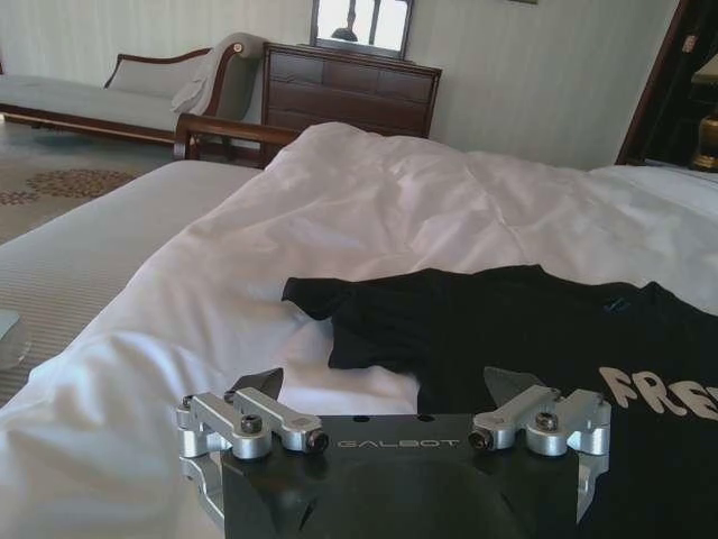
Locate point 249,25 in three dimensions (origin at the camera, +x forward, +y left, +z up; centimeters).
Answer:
(313.4, 79.5, 179.0)

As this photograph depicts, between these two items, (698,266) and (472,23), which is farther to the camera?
(472,23)

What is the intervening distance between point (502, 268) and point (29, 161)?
121.65 inches

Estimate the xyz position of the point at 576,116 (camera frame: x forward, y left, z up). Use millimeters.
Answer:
(3308, -1619, 1203)

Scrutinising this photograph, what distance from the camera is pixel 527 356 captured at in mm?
399

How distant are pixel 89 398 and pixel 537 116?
11.930 feet

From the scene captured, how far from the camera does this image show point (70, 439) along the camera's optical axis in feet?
0.794

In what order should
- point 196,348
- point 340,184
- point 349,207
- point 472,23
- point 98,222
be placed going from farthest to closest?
point 472,23, point 98,222, point 340,184, point 349,207, point 196,348

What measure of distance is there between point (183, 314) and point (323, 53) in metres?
2.834

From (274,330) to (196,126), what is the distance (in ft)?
4.687

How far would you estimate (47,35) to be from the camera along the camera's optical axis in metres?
3.205

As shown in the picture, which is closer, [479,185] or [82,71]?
[479,185]

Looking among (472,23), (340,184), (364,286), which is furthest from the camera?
(472,23)

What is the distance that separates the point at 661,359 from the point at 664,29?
3.627m

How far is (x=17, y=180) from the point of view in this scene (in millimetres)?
2336

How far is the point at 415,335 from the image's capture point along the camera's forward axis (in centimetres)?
40.8

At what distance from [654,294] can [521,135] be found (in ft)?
10.275

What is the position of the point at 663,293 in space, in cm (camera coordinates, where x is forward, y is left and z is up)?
(58.8, -40.5, -2.3)

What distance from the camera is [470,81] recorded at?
3.244 m

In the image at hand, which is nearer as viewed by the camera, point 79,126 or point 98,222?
point 98,222

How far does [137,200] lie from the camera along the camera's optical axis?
1119mm

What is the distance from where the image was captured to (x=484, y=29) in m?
3.100

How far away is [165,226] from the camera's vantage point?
1.001 m
